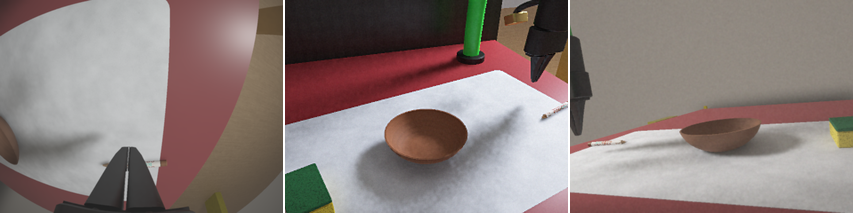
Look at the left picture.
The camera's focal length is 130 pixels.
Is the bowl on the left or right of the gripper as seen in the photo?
left
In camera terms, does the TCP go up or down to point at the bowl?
down
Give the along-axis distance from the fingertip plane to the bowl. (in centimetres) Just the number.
4.4
